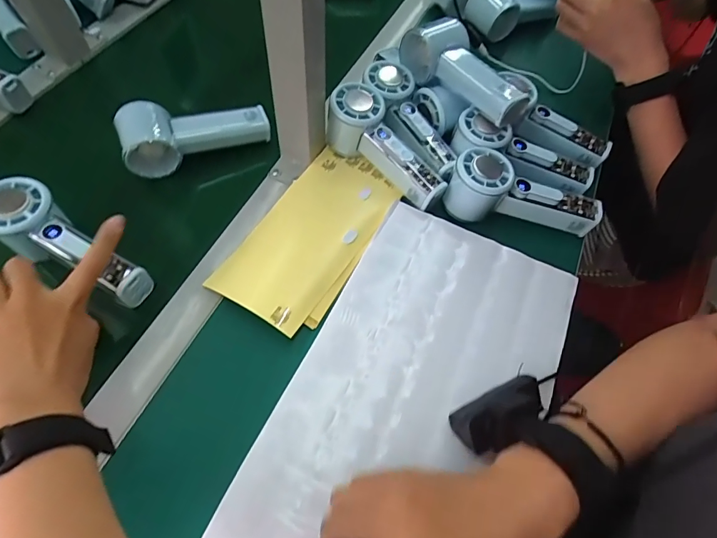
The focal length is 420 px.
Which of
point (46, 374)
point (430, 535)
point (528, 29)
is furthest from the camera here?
point (528, 29)

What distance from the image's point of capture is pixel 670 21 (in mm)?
709

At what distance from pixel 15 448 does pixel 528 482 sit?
293 mm

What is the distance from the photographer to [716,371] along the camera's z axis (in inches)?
11.72

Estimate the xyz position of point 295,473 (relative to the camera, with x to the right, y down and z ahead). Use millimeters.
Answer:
(-45, 148, 305)

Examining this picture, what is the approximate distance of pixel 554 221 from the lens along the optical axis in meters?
0.440

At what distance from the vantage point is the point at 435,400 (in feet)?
1.122

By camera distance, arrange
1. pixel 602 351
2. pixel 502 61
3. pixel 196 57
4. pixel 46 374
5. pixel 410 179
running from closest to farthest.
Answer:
pixel 46 374 → pixel 410 179 → pixel 502 61 → pixel 196 57 → pixel 602 351

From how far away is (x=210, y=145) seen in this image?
464 mm

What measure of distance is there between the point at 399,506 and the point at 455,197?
28.9 centimetres

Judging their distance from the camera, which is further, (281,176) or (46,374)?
(281,176)

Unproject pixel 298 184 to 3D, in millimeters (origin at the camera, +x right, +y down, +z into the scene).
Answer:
(-65, -90, 452)

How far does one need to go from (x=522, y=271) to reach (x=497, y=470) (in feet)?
0.681

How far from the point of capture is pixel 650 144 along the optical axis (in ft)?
1.777

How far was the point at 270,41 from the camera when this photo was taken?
359mm

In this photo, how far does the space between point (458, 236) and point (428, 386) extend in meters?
0.157

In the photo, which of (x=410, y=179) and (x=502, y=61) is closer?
(x=410, y=179)

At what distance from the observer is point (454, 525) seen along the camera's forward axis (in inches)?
9.55

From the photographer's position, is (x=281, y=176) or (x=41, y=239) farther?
(x=281, y=176)

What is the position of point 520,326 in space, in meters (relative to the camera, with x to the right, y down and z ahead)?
(0.148, 0.052, 0.385)

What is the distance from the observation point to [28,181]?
0.371m

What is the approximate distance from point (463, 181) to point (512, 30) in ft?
1.289

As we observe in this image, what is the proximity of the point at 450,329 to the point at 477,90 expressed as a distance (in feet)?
0.815
